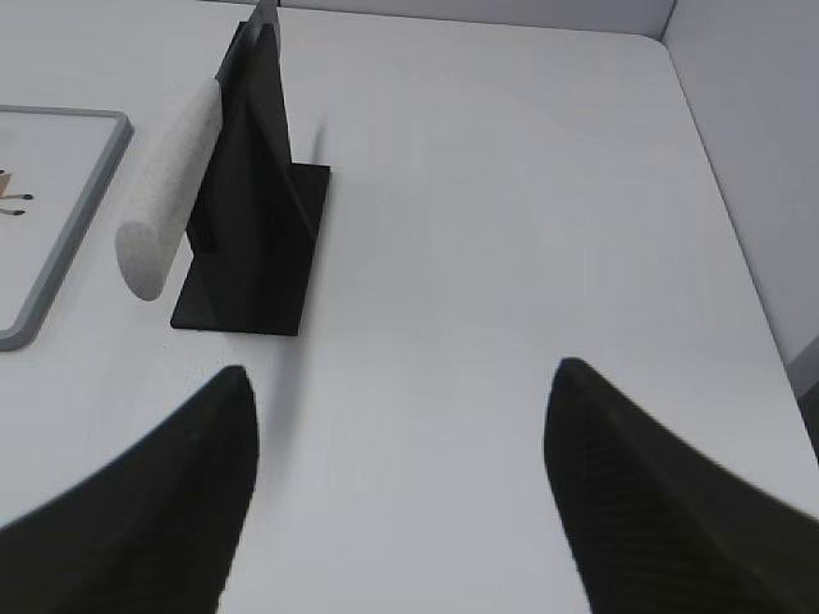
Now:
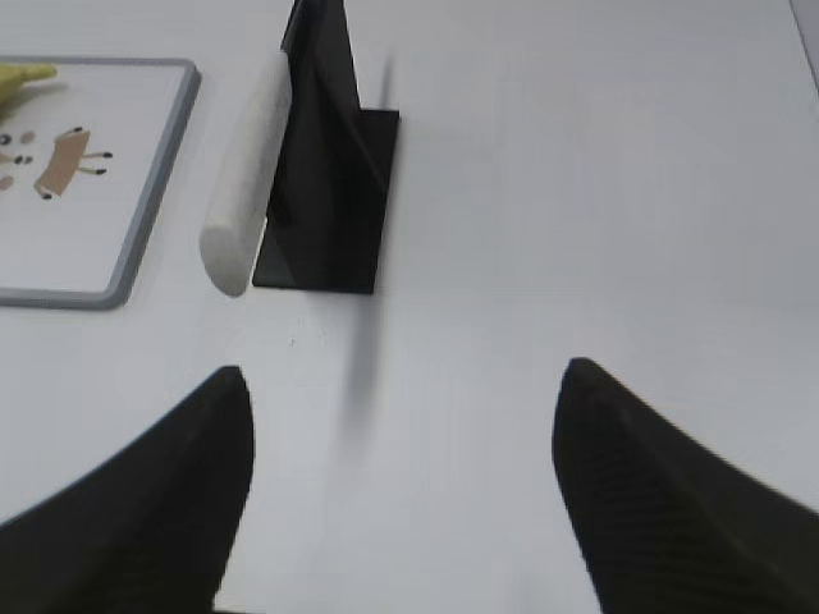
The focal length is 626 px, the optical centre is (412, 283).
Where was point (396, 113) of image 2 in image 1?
[327, 168]
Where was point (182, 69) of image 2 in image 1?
[114, 121]
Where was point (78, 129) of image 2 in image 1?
[2, 172]
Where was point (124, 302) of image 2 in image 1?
[29, 344]
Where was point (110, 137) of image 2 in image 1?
[33, 180]
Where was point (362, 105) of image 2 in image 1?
[294, 158]
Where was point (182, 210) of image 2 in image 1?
[101, 253]
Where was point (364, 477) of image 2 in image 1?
[281, 523]
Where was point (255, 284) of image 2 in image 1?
[173, 326]
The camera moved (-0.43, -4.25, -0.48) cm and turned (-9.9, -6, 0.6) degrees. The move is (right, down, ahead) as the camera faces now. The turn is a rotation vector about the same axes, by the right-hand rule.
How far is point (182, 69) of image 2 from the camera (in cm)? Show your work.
In image 1: (114, 121)
Lens distortion: small
Corrected for the turn = (114, 121) rotated by (9.9, 6, -0.6) degrees = (174, 12)
Disparity in y = 12 − 69 = -57 px
Pixels from centre = 12 − 283 = -271 px
Depth = (focal length × move down − pixels from centre × move ahead) ÷ disparity = (626 × (-4.25) − (-271) × (-0.48)) ÷ (-57) = (-2660.5 − 130.08) ÷ (-57) = -2790.58 ÷ (-57) = 49.0 cm
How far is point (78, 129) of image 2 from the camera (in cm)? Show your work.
In image 1: (2, 172)
Lens distortion: small
Corrected for the turn = (2, 172) rotated by (9.9, 6, -0.6) degrees = (73, 70)
Disparity in y = 70 − 129 = -59 px
Pixels from centre = 70 − 283 = -213 px
Depth = (focal length × move down − pixels from centre × move ahead) ÷ disparity = (626 × (-4.25) − (-213) × (-0.48)) ÷ (-59) = (-2660.5 − 102.24) ÷ (-59) = -2762.74 ÷ (-59) = 46.8 cm
